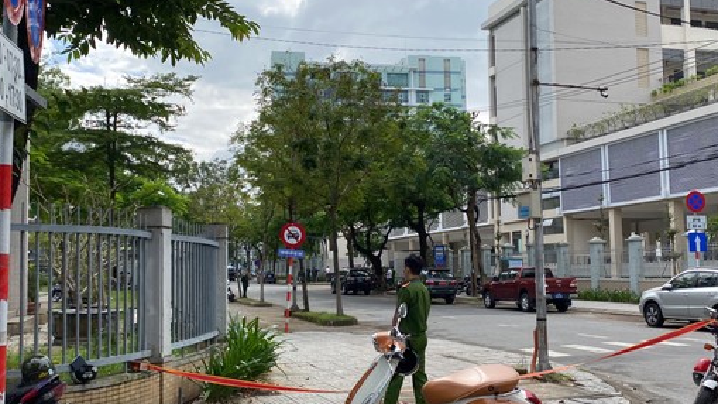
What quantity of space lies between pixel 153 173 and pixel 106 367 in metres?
20.4

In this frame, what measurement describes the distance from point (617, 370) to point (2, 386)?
10627mm

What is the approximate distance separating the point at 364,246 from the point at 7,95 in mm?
47843

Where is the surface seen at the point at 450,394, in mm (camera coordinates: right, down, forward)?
(698, 1466, 5606)

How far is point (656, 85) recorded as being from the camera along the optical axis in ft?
176

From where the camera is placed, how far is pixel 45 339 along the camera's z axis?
7593mm

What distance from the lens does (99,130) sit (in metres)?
25.2

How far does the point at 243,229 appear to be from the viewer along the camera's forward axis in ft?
145

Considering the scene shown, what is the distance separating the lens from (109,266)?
757 cm

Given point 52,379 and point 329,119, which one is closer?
point 52,379

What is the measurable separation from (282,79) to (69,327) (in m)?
16.5

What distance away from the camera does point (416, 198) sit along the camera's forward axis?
36.8 m

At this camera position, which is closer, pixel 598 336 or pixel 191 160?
pixel 598 336

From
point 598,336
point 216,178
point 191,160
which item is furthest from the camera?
point 216,178

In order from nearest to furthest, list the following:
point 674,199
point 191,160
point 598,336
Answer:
point 598,336 → point 191,160 → point 674,199

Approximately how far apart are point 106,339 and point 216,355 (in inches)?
94.4

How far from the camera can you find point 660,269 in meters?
30.6

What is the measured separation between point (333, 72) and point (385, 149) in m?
2.85

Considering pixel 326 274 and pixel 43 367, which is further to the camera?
pixel 326 274

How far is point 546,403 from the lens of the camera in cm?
905

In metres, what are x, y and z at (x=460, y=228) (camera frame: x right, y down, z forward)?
(8.47, 2.18, 61.63)

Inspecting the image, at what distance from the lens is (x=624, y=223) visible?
4941cm

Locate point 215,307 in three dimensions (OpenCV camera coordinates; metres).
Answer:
(-2.12, 1.55, 10.92)
